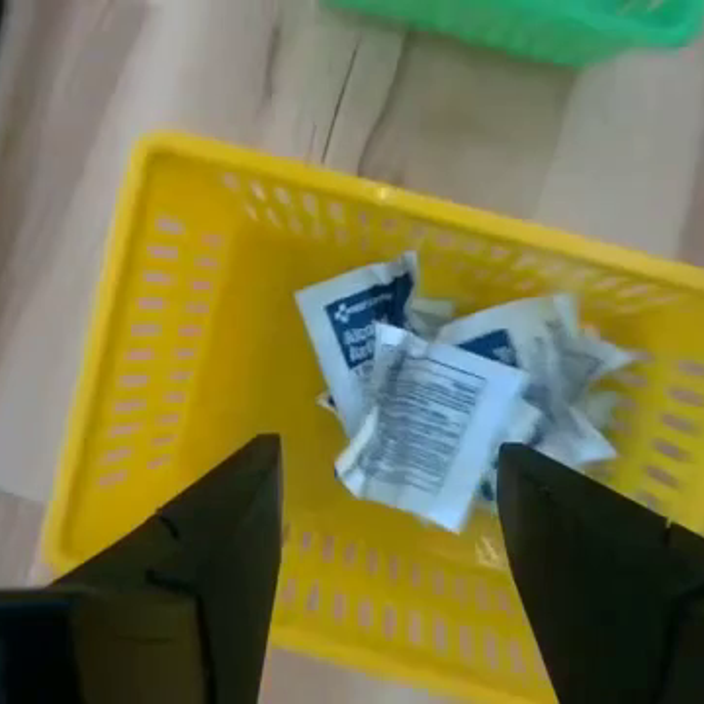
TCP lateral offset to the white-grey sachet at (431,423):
right: 0.6 in
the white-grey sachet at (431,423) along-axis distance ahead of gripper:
2.3 in
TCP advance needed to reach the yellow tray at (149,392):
2.8 in
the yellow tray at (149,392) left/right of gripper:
left
